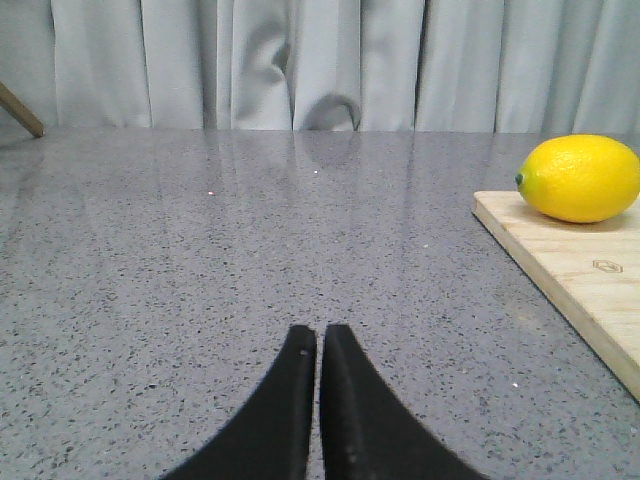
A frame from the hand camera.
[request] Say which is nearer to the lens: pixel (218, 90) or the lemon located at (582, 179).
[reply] Should be the lemon located at (582, 179).
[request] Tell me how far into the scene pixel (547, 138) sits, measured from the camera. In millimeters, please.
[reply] Estimated at 701 millimeters.
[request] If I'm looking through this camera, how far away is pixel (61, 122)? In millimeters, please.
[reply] Roughly 700 millimeters from the viewpoint.
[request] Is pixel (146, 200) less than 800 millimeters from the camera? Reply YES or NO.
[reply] YES.
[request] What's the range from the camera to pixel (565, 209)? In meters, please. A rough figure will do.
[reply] 0.35 meters from the camera.
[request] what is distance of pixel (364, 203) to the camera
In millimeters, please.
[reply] It's roughly 454 millimeters from the lens.
